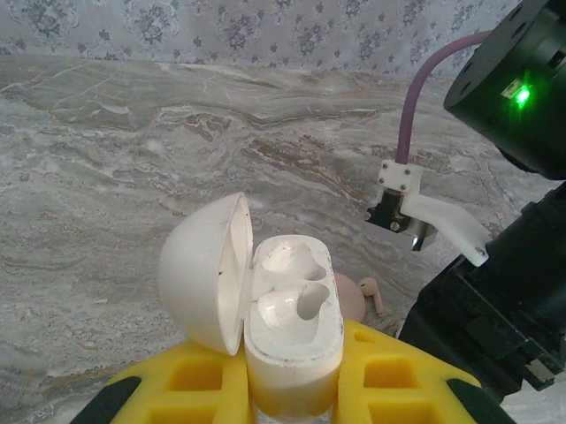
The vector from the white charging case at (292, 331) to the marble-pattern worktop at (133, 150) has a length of 0.317m.
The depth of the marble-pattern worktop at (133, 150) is 0.335m.
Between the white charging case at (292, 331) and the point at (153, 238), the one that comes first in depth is the white charging case at (292, 331).
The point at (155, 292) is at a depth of 0.248m.
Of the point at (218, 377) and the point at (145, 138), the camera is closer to the point at (218, 377).
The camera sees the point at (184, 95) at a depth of 0.415m.
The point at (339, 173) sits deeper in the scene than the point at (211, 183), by 0.059m.
